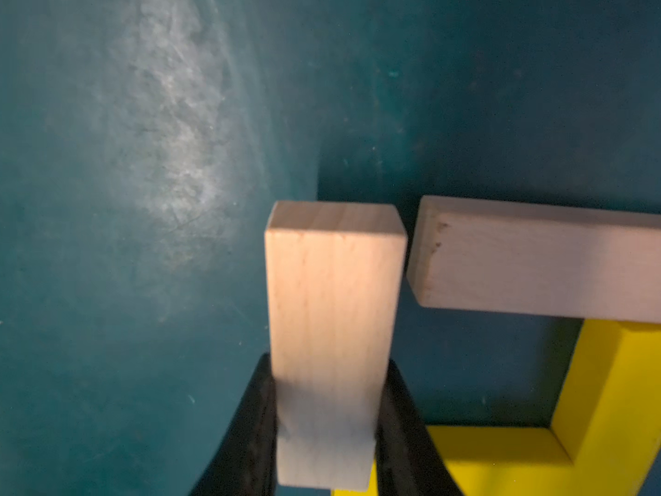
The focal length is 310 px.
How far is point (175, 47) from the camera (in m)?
0.086
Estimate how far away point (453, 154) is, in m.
0.096
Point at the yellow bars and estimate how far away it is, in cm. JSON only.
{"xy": [629, 383], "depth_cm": 10.6}
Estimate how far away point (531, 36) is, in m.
0.085
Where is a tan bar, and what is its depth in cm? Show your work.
Position in the image: (567, 263)
Edge pixels: (581, 318), (590, 209)
Apparent size = √((590 − 581)² + (318 − 209)²) = 109 px
Physical size ≈ 3.1 cm
Distance from the camera = focal length × physical size ÷ apparent size = 310 × 3.1 ÷ 109 = 8.8 cm
